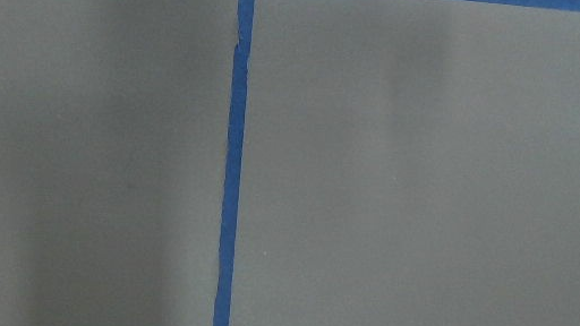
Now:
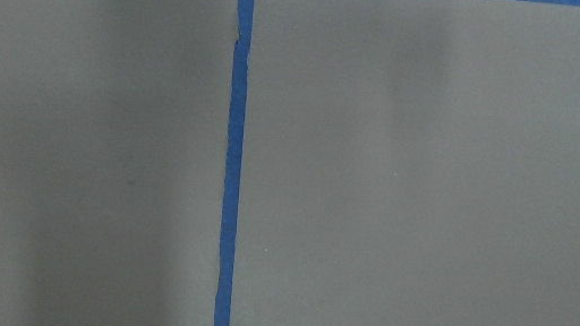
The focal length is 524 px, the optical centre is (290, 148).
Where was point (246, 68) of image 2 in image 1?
[246, 72]
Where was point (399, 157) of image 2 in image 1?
[398, 161]
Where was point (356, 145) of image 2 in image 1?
[355, 149]
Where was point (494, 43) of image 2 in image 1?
[493, 48]
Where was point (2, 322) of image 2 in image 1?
[2, 324]
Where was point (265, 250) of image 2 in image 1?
[264, 254]
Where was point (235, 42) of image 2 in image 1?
[234, 46]
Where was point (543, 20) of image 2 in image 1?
[542, 25]
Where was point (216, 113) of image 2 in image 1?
[216, 117]
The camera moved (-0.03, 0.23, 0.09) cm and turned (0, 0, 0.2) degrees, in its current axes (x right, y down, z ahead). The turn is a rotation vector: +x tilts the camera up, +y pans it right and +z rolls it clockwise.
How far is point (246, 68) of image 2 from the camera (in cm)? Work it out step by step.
Same point in image 1: (246, 72)
Lens distortion: small
With the camera's turn undone = (246, 72) rotated by (0, 0, -0.2) degrees = (246, 72)
Shift in y = 72 - 68 = 4 px, too small to triangulate
Depth ≈ 32.4 cm
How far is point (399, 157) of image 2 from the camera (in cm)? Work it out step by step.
Same point in image 1: (398, 161)
Lens distortion: small
With the camera's turn undone = (398, 161) rotated by (0, 0, -0.2) degrees = (398, 161)
Shift in y = 161 - 157 = 4 px, too small to triangulate
Depth ≈ 33.2 cm
